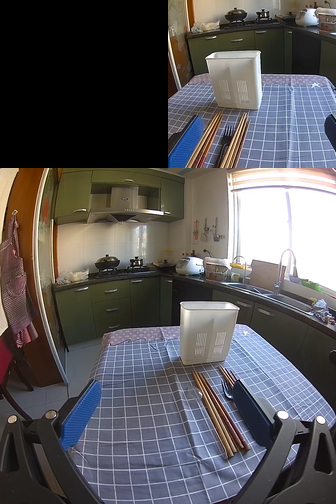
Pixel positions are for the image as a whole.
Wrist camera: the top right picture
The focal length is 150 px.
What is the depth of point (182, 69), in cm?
150.4
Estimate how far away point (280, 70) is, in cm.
217.2
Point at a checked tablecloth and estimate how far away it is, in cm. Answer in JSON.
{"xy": [299, 134], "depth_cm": 31.9}
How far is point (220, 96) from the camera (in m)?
0.42
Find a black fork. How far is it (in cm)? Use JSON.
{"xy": [222, 151], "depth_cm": 27.9}
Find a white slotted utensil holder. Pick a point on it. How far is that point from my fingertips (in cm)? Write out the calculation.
Where the fingertips would meet: pixel (263, 117), depth ~ 12.9 cm
White slotted utensil holder: pixel (235, 80), depth ~ 38.3 cm
Ahead = object depth - fingertip depth = 38.3 - 12.9 = 25.4 cm
Right of the fingertips ~ -6.9 cm
Down from the fingertips ~ -2.6 cm
Total distance = sqrt(ahead**2 + right**2 + down**2) = sqrt(25.4**2 + (-6.9)**2 + (-2.6)**2) = 26.4 cm
